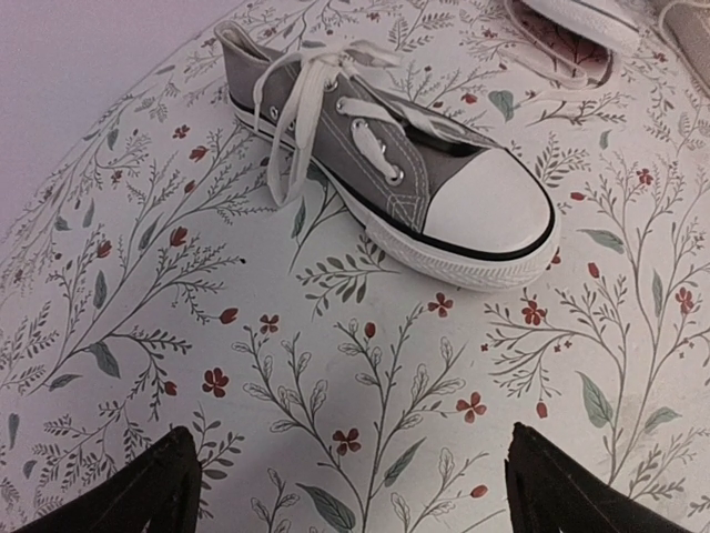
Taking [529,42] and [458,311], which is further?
[529,42]

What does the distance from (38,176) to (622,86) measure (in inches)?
22.54

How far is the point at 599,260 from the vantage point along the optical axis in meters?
0.18

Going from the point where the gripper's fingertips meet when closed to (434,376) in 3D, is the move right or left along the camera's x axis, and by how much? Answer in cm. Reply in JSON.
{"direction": "right", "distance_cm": 4.0}

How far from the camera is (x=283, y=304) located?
207mm

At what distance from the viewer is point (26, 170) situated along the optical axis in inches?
11.45

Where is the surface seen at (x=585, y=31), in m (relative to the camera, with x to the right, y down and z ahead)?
(0.183, -0.180, 0.220)

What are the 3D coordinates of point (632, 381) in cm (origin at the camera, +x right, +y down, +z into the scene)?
(14.7, 6.3, 15.4)

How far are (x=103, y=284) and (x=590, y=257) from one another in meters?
0.32

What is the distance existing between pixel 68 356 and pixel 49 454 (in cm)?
7.7

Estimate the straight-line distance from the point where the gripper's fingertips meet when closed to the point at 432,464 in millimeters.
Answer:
87

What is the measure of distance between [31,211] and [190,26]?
0.898 feet

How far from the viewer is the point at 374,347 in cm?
18.8

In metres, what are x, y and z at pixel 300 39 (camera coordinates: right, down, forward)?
(-0.049, -0.212, 0.317)

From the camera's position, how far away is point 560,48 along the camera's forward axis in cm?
26.2

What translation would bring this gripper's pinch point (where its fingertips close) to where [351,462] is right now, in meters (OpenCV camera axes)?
(-0.001, 0.046, 0.072)

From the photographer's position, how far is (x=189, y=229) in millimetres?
242

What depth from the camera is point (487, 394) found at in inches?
6.62

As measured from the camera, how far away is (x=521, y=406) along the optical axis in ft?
0.53

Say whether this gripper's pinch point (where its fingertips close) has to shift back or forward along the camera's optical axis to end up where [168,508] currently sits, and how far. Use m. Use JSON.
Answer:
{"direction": "back", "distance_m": 0.017}

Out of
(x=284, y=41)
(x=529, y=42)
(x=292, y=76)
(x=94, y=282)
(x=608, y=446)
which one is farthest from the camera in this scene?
(x=284, y=41)

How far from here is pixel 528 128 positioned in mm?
230

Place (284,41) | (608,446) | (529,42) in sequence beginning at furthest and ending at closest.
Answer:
(284,41) > (529,42) > (608,446)

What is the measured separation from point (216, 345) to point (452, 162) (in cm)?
15.9

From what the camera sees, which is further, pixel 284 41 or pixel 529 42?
pixel 284 41

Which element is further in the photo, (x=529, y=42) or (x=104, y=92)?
(x=104, y=92)

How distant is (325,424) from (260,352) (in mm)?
53
